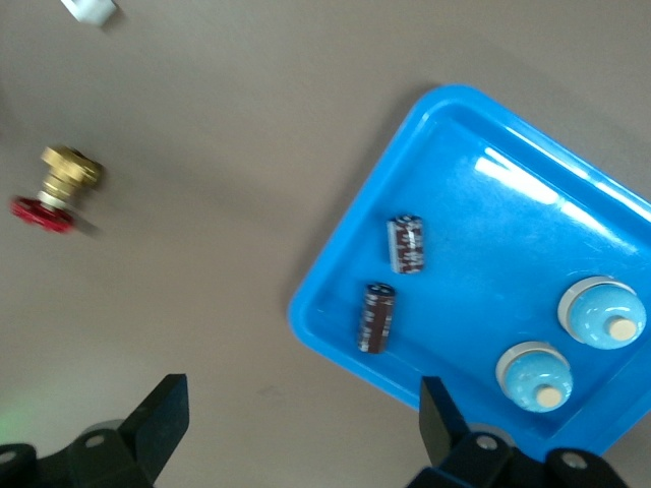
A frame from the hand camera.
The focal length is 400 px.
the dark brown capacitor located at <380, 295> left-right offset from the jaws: 57 mm right
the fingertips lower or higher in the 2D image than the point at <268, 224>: lower
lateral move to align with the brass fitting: 221 mm left
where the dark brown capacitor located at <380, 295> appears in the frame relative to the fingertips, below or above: above
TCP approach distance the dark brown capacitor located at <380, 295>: 191 mm
